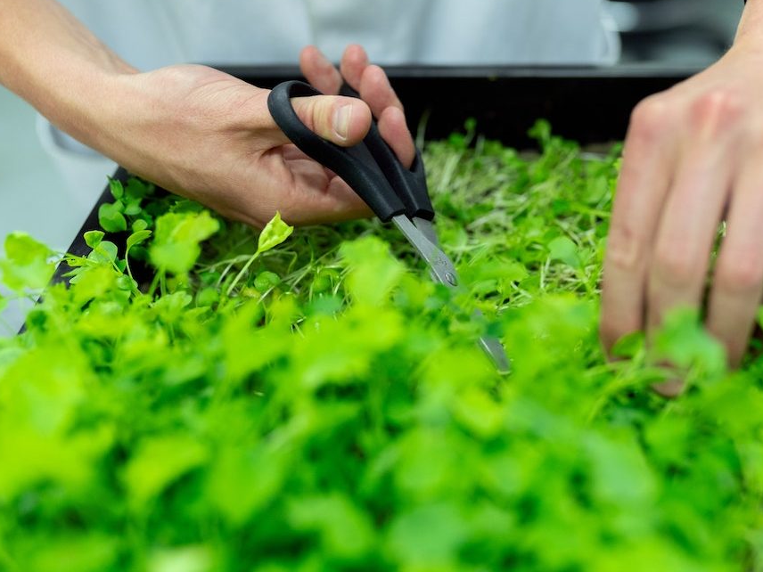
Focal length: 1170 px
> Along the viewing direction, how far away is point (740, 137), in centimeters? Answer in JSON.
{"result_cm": 44.5}
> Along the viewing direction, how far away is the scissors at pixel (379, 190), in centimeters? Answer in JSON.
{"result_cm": 54.7}
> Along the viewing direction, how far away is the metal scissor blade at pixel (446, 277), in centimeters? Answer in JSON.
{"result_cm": 54.5}
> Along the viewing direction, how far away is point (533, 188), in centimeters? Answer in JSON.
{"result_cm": 65.8}
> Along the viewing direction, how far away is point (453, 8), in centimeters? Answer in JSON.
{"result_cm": 77.4}
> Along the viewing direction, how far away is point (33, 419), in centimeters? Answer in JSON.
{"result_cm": 38.0}
